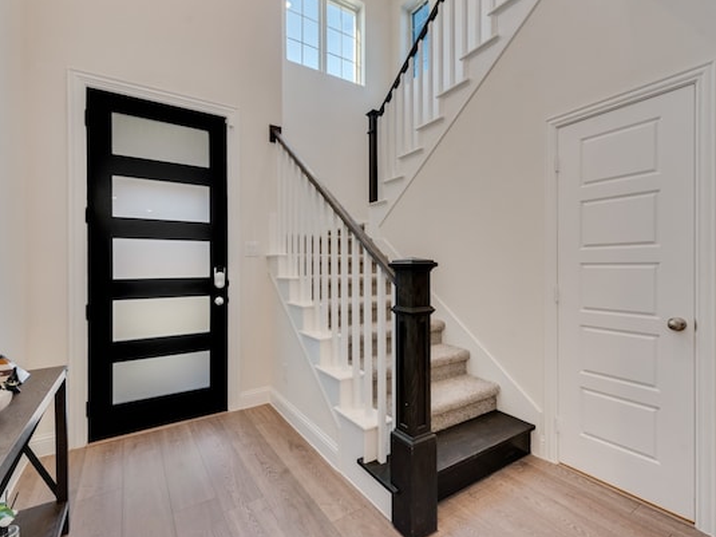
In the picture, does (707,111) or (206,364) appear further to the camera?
(206,364)

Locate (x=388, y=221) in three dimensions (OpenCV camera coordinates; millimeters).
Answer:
(300, -452, 3513)

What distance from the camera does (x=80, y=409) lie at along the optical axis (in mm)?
2363

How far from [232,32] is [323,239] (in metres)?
1.95

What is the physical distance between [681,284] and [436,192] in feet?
5.56

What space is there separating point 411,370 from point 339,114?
3.43 meters

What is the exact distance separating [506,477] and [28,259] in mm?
3076

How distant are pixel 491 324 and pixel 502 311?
0.13m

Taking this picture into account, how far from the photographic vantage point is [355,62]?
444 cm

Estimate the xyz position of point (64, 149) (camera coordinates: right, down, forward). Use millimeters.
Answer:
(-1840, -749, 2321)

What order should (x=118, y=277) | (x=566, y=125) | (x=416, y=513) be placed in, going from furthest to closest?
(x=118, y=277) → (x=566, y=125) → (x=416, y=513)

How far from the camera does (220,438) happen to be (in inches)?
97.2

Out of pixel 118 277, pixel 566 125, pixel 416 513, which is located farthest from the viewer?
pixel 118 277

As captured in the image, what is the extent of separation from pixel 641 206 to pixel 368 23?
3976 mm

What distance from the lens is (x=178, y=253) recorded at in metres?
2.70

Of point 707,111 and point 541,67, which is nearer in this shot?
point 707,111

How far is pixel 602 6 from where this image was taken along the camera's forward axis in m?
1.93

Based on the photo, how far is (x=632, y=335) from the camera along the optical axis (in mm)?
1857

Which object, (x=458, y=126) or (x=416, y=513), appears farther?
(x=458, y=126)

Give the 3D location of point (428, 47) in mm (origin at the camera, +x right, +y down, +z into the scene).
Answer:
(600, -1860, 3071)

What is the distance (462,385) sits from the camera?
2.46 meters

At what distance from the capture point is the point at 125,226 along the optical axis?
2.51m

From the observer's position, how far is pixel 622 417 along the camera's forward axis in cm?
189
